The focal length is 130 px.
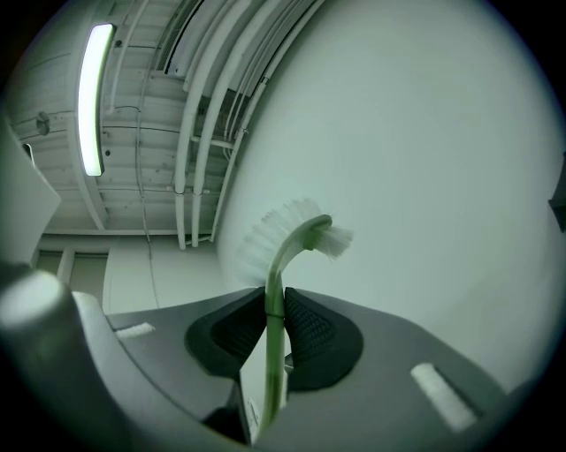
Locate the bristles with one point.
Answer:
(287, 230)

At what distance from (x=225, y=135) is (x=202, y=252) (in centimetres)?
150.5

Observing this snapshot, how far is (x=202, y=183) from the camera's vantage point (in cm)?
108.6

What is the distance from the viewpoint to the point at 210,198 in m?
1.640

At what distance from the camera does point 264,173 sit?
31.37 inches

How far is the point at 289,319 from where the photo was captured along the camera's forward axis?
91mm

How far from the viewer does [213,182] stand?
1.499 meters

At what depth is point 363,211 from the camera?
1.217 ft

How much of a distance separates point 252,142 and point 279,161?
0.448 meters

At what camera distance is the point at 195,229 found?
1.437 m

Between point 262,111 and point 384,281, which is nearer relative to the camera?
point 384,281

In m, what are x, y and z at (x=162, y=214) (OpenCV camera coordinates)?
(-1.593, -0.126, 1.413)

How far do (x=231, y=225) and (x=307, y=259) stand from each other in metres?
0.937

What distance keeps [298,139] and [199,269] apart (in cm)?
178.5

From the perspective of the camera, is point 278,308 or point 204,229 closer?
point 278,308

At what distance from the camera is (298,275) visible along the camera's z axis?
57.4 cm

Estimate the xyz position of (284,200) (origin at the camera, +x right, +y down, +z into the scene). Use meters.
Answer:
(0.008, -0.113, 0.655)

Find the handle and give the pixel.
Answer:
[272,352]
